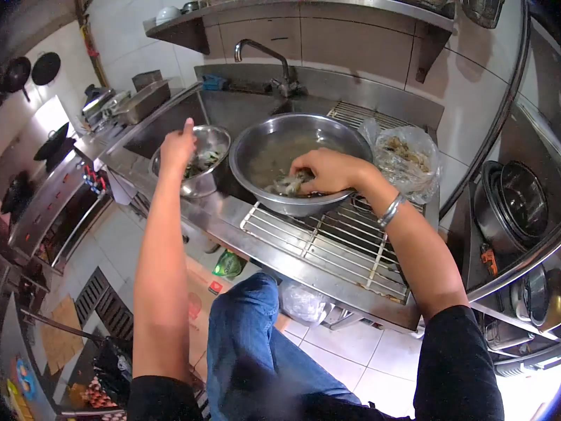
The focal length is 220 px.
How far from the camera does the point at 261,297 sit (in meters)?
0.543

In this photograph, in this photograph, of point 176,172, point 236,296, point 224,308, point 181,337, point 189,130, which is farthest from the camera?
point 236,296

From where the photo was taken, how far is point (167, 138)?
375mm

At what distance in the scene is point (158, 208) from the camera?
30.9cm

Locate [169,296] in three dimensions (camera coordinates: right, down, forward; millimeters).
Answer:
(-154, 120, 255)

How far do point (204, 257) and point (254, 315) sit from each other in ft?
3.031

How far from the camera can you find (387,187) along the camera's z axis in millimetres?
309

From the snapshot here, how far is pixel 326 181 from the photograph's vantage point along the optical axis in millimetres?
346

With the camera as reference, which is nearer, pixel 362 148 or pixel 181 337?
pixel 181 337

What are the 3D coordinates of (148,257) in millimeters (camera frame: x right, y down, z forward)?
(-196, 69, 273)

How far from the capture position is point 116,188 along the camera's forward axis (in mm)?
792

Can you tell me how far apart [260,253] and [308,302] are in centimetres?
13.1

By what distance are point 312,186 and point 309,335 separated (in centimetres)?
91.2

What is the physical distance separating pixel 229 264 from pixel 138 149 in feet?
2.364

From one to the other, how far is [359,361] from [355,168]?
1.023 metres

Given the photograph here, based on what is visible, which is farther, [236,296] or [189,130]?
[236,296]

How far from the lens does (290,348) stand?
0.479 m

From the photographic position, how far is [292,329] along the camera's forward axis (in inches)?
39.49

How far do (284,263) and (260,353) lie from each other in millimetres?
235

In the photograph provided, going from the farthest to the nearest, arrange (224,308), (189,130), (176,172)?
1. (224,308)
2. (189,130)
3. (176,172)

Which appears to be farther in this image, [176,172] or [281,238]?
[281,238]

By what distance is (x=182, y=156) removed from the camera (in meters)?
0.351

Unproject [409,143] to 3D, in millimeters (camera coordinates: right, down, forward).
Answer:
(306, -158, 429)
